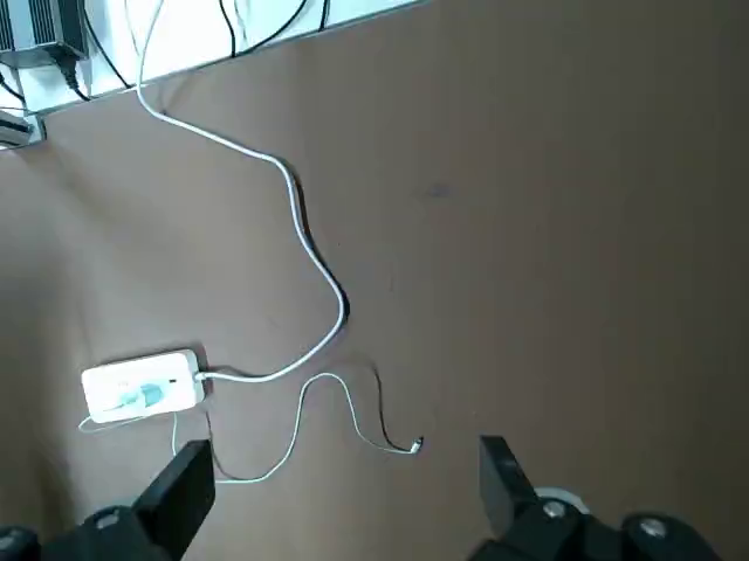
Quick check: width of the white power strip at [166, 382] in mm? 89 mm
